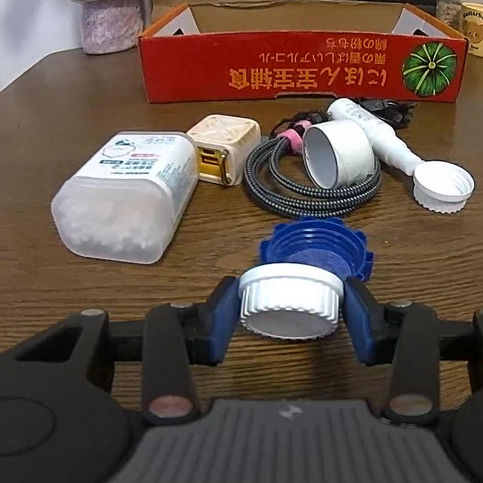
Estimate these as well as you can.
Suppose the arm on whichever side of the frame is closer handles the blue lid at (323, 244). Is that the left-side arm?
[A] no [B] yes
A
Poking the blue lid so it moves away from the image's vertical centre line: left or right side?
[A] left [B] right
A
